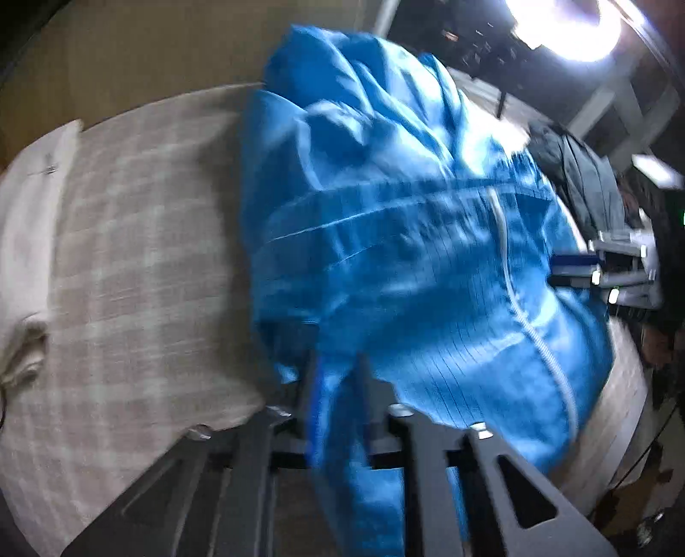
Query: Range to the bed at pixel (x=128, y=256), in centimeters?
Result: 18.2cm.
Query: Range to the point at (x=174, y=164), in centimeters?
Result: 23.0cm.
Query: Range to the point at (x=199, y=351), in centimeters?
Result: 16.8cm.
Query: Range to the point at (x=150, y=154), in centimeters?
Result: 23.1cm.
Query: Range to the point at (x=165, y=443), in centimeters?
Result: 13.5cm.
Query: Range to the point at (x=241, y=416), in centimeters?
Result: 15.7cm.
